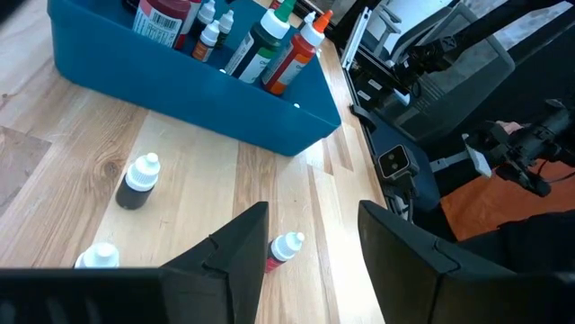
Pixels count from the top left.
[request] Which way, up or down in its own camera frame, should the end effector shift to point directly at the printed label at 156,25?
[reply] Up.
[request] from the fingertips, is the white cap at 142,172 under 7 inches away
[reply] Yes.
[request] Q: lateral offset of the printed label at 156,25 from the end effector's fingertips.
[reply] 4.6 inches left.
